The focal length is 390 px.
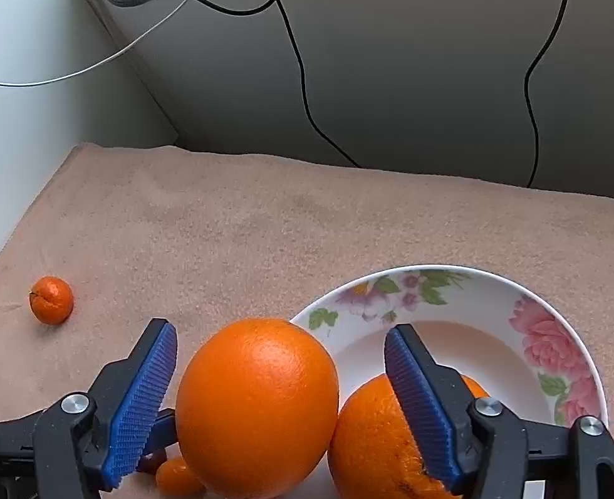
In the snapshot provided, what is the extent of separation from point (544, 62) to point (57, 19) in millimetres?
534

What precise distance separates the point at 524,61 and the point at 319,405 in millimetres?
315

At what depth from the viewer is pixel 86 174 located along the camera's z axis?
1.237 feet

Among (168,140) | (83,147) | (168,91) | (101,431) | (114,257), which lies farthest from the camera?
(168,140)

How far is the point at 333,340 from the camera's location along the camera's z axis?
0.635ft

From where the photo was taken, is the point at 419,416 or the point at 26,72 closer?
the point at 419,416

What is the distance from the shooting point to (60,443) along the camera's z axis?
57mm

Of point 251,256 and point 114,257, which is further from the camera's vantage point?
point 114,257

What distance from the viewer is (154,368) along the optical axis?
9.4 centimetres

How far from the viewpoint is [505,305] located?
0.169 m

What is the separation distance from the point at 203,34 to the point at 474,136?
0.313 metres

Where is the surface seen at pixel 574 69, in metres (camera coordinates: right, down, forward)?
(0.237, -0.150, 0.248)

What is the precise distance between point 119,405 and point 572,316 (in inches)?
8.59

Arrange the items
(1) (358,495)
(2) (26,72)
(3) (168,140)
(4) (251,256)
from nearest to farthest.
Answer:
(1) (358,495) < (4) (251,256) < (2) (26,72) < (3) (168,140)

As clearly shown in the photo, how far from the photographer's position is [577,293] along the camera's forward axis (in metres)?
0.183

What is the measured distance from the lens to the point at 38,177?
1.244 ft

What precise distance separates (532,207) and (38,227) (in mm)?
468

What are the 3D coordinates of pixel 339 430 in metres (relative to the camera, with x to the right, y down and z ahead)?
(0.014, 0.071, 0.139)

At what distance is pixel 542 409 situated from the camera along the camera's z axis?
0.147 meters

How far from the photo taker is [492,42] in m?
0.266

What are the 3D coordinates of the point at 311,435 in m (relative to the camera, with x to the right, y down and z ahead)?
(0.002, 0.066, 0.126)

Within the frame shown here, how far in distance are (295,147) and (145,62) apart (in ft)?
0.788
